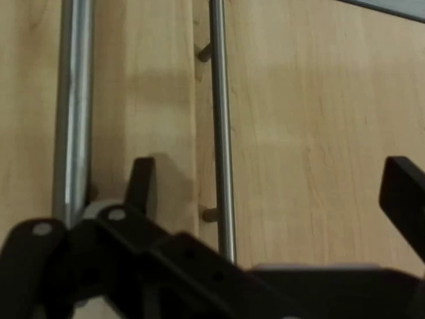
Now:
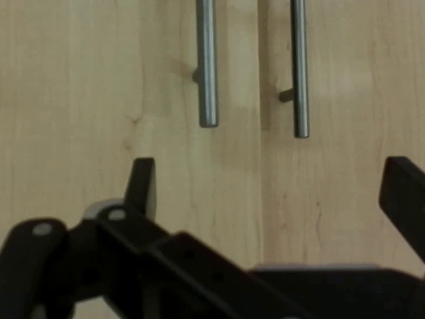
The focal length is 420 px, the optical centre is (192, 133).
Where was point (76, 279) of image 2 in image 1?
on the gripper
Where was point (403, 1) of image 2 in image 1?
[335, 102]
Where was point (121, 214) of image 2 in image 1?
on the gripper
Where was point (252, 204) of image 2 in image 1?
out of view
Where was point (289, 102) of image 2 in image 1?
[214, 219]
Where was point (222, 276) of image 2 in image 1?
on the gripper
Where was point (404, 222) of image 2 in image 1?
on the gripper
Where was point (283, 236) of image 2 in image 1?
out of view
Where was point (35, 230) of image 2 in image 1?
on the gripper
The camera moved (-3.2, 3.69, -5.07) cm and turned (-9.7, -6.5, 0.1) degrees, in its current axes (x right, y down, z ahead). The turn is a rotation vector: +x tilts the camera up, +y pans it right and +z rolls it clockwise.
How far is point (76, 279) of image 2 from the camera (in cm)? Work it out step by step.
Same point in image 1: it moves with the camera, so can't triangulate
Depth by eye ≈ 11.2 cm
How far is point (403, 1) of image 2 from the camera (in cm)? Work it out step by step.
Same point in image 1: (335, 102)
Lens distortion: small
With the camera's turn undone = (335, 102) rotated by (9.7, 6.5, -0.1) degrees = (396, 25)
Parallax in y = 25 - 1 = 24 px
Pixels from centre = 25 - 133 = -108 px
Depth = (focal length * move down - pixels from centre * move ahead) / parallax = (420 * 3.69 - (-108) * (-5.07)) / 24 = (1549.8 - 547.56) / 24 = 1002.24 / 24 = 41.8 cm
